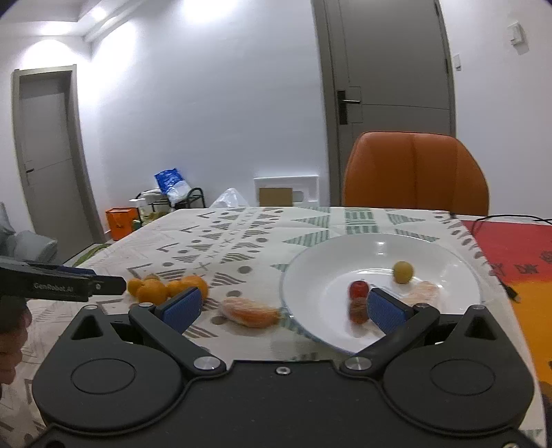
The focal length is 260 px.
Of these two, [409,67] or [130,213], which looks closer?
[409,67]

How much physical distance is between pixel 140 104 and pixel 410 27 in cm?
222.4

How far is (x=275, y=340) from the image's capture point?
0.737 feet

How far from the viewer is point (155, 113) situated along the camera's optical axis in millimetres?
1845

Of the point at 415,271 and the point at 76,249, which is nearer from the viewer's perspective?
the point at 415,271

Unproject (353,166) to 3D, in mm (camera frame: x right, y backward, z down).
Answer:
(197, -691, -171)

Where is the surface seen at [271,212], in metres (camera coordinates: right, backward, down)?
(-0.025, -0.549, -0.032)

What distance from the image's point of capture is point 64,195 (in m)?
1.93

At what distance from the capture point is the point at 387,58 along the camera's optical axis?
4.219 ft

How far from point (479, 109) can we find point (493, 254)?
3.827 ft

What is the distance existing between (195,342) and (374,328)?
0.17m

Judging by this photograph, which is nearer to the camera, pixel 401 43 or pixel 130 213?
pixel 401 43

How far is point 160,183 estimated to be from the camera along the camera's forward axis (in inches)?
71.63

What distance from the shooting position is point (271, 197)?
180.5 cm

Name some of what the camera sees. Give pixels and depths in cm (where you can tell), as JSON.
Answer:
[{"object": "black cable", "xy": [509, 292]}, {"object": "red fruit", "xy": [357, 289], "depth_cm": 25.3}, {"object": "yellow-green fruit", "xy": [403, 271], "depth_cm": 26.7}, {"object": "peeled segment", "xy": [424, 289], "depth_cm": 23.6}]

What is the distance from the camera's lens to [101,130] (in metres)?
2.06

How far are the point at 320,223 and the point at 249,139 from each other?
1460 mm
